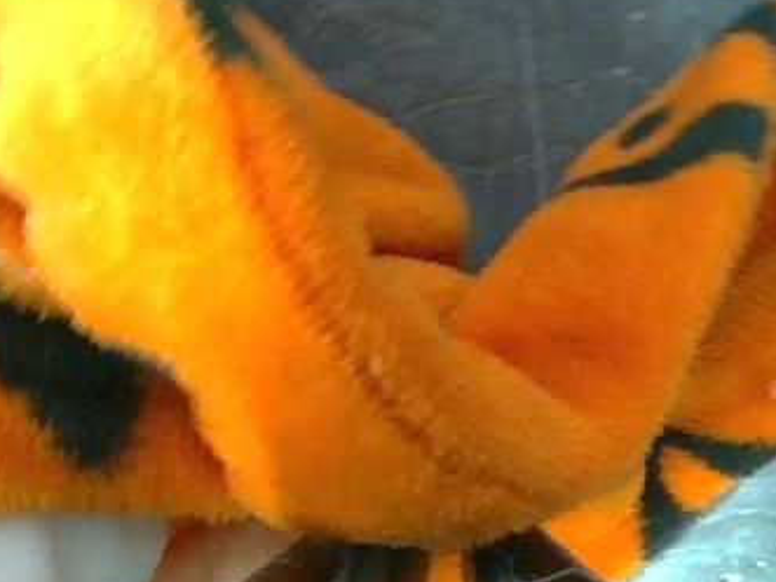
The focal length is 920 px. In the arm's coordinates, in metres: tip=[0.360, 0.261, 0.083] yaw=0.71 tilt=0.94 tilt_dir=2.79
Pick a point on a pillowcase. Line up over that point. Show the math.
Pillowcase: at (392, 381)
Where the gripper would land: (601, 430)
Gap right in the image ≈ 0.019 m (as if seen from straight overhead; perspective puts the point's pixel left of the landing spot)
Gap up in the image ≈ 0.022 m
Image right, in the arm's axes = (cos(yaw), sin(yaw)) = (cos(0.71), sin(0.71)) = (0.758, 0.652)
Image up, in the arm's axes = (-sin(yaw), cos(yaw)) = (-0.652, 0.758)
Move = gap right * image right + gap up * image up = 0.019 * (0.758, 0.652) + 0.022 * (-0.652, 0.758) = (0.000, 0.029) m
Target = tip + move = (0.360, 0.261) + (0.000, 0.029) = (0.360, 0.290) m
Length of the move = sqrt(0.000^2 + 0.029^2) = 0.029 m
Already lined up (within 0.02 m)? 0.029 >= 0.02, so no
